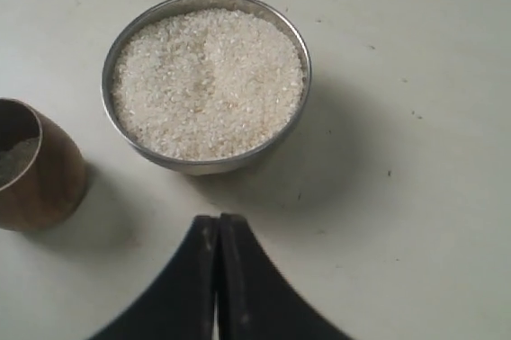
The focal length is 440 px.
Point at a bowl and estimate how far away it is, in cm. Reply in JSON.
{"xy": [215, 0], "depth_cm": 32.6}
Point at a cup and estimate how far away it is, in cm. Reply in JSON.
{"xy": [1, 135], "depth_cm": 29.9}
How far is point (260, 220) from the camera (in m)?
0.305
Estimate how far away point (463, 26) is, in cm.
36.8
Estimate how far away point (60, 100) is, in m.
0.366
